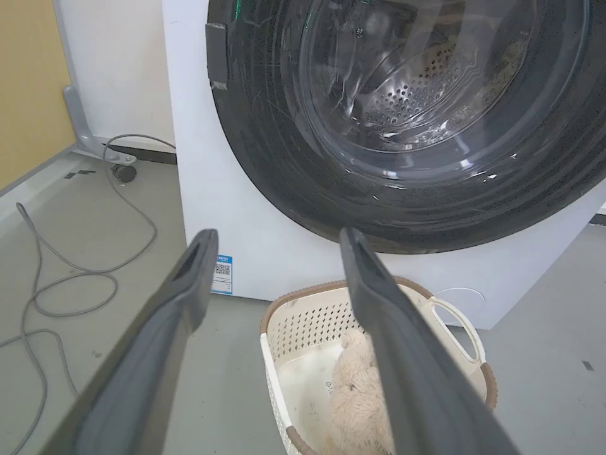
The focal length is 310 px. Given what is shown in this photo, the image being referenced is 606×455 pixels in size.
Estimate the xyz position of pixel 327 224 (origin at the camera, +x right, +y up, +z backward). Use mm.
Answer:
(36, 3, -462)

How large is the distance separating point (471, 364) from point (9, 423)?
71.3 cm

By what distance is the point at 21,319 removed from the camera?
22.39 inches

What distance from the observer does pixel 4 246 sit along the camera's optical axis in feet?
2.313

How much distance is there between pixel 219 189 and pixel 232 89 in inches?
6.78

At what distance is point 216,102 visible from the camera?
1.172ft

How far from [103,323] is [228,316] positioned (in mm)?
247

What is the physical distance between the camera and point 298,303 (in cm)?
51.4

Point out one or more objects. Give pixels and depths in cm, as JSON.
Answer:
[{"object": "washing machine door", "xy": [275, 158], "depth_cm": 40.4}]

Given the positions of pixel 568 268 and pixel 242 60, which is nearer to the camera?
pixel 242 60

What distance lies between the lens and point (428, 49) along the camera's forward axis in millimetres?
392

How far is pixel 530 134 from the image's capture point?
0.409 m

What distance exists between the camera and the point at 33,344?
21.23 inches

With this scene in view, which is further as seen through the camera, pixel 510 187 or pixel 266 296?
pixel 266 296

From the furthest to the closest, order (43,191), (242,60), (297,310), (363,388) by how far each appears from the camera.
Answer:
1. (43,191)
2. (297,310)
3. (363,388)
4. (242,60)

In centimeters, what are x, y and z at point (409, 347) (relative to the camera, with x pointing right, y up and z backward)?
(2.1, -2.4, -6.3)

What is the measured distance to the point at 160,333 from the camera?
0.071m

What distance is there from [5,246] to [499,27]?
1.073 m
